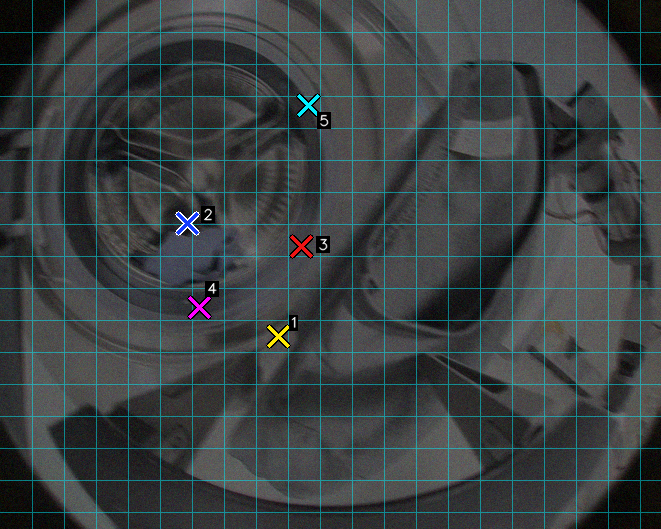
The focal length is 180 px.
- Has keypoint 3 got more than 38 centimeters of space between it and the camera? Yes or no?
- no
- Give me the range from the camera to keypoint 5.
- 14.1 centimeters
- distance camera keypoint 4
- 20.9 centimeters
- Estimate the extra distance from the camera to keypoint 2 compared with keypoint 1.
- 8.2 centimeters
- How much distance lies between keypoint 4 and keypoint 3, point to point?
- 16.7 centimeters
